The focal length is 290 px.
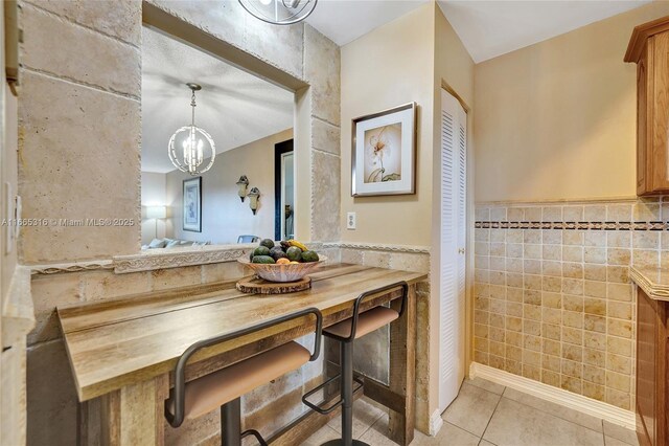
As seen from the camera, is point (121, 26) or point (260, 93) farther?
point (260, 93)

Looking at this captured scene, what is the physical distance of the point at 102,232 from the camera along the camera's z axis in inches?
42.8

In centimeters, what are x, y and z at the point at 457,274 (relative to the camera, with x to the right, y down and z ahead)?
(85, 36, 201)

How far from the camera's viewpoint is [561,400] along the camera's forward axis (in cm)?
192

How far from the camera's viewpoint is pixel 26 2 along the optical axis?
0.93 meters

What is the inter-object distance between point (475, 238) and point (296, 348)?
1.81 metres

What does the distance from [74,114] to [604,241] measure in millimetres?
2763

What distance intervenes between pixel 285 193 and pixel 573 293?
9.99 ft

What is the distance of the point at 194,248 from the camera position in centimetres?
138

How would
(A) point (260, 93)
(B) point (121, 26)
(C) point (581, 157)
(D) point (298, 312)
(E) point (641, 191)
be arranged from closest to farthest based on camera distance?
1. (D) point (298, 312)
2. (B) point (121, 26)
3. (E) point (641, 191)
4. (C) point (581, 157)
5. (A) point (260, 93)

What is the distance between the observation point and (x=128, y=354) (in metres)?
0.66

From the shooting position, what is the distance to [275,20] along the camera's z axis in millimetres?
1436

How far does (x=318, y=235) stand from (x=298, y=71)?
1024 mm

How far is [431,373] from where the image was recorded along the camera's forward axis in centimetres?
170

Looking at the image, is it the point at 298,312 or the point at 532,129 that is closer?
the point at 298,312

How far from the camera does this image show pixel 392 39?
181cm

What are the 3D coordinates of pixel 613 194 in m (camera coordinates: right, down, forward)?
(1.70, -0.18, 1.77)

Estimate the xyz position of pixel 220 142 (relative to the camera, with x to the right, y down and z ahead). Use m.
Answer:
(-1.80, -1.26, 4.56)

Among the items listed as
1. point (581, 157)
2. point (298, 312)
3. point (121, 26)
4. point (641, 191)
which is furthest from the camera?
point (581, 157)

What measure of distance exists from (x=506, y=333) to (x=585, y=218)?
37.9 inches

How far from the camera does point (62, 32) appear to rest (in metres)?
1.00

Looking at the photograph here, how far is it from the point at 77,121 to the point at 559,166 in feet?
8.55

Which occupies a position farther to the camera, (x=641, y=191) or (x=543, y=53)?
(x=543, y=53)
